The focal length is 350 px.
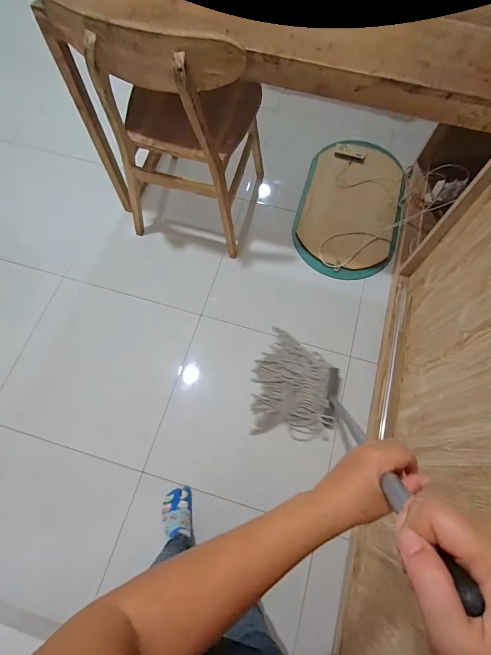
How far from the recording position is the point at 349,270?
1440mm

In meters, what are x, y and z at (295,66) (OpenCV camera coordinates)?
(0.119, -0.614, 0.812)

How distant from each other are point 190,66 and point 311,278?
87.8 cm

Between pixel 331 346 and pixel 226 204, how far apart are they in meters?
0.668

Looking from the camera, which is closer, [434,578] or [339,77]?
[434,578]

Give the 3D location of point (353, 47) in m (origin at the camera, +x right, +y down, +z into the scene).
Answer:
(0.258, -0.671, 0.829)

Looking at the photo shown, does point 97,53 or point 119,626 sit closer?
point 119,626

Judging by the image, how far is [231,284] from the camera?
147.8cm

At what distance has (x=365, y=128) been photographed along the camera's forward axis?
5.432ft

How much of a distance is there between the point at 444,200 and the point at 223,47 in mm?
1036

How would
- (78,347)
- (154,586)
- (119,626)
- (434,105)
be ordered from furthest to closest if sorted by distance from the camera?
(78,347) → (434,105) → (154,586) → (119,626)

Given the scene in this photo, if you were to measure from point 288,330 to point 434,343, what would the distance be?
580mm

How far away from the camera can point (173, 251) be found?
4.894 feet

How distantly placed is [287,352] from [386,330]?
38.5 cm

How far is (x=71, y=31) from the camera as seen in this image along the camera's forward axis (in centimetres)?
85.5

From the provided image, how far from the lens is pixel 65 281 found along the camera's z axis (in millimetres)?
1397

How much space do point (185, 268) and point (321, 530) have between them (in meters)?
1.267

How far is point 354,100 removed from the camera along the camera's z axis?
0.815 metres

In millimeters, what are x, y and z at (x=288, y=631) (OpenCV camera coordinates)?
(128, 897, 1019)

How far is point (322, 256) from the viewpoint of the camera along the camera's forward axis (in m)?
1.472

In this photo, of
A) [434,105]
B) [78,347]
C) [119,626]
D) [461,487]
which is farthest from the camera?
[78,347]

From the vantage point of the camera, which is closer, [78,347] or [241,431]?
[241,431]

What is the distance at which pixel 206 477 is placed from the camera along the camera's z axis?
3.776ft
